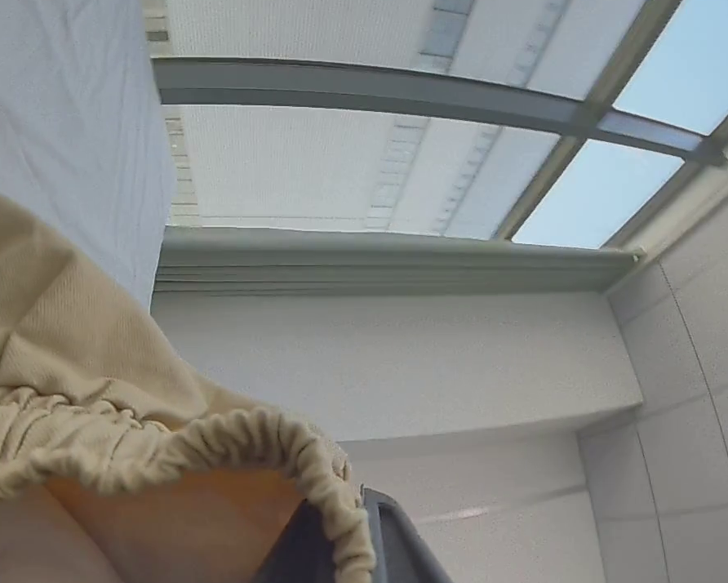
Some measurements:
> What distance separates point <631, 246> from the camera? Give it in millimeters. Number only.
2469
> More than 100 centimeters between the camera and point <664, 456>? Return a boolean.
true
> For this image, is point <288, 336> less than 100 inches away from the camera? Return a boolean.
true
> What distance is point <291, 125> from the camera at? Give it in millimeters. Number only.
1424
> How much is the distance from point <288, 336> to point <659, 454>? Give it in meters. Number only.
2.286
